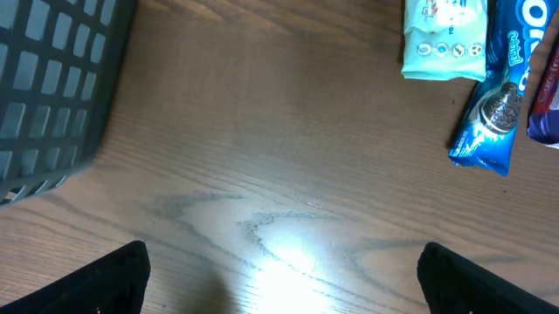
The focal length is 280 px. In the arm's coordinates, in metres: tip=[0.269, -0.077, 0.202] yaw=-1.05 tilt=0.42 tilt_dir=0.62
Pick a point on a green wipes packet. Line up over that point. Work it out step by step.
Green wipes packet: at (445, 24)
Where the gripper would land: (288, 181)
Offset right in the image ~ 0.144 m
Offset up in the image ~ 0.152 m
Image right, in the arm's axes = (cos(yaw), sin(yaw)) = (cos(-1.05), sin(-1.05)) = (0.498, -0.867)
Image up, in the arm's axes = (-sin(yaw), cos(yaw)) = (0.867, 0.498)
Move = offset right * image right + offset up * image up = 0.144 * (0.498, -0.867) + 0.152 * (0.867, 0.498) = (0.203, -0.049) m
New position = tip + move = (0.269, -0.077) + (0.203, -0.049) = (0.472, -0.126) m
Length of the move = sqrt(0.203**2 + (-0.049)**2) = 0.209 m
Already lined up (within 0.02 m)? 0.209 >= 0.02, so no
